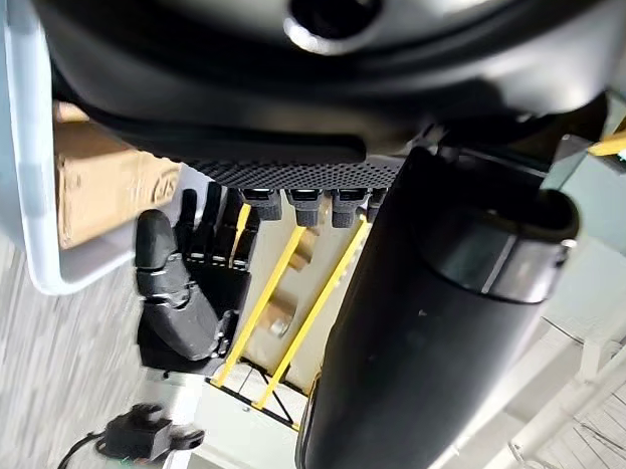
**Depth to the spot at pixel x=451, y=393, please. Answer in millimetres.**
approximately 67 mm

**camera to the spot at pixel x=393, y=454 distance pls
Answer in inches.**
approximately 3.1 in

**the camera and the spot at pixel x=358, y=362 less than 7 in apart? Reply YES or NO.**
YES

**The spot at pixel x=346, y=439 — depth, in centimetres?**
approximately 8.2 cm

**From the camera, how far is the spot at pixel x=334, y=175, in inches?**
approximately 3.5 in

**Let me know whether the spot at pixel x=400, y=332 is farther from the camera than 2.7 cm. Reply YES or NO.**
YES

